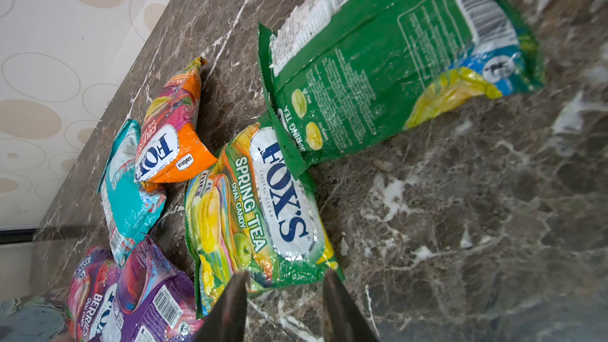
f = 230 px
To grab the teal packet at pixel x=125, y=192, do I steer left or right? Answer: left
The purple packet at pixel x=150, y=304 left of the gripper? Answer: yes
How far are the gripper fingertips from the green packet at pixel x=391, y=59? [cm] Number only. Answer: 11.6
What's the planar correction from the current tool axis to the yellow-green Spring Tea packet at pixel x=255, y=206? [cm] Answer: left: 2.0; down: 2.3
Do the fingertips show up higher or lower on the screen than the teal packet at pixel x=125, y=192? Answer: lower
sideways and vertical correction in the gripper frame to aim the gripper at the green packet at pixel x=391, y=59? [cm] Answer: right: 5.8; up: 7.6
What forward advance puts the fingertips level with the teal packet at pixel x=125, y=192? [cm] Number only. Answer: 17.1
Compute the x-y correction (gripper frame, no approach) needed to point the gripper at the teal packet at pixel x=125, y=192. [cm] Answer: left: 19.4; down: 7.8
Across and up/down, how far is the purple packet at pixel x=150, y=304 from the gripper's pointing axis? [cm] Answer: left: 13.3; down: 14.1
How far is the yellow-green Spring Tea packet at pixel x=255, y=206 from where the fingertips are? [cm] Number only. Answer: 8.1
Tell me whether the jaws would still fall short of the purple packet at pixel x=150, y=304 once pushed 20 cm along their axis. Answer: no
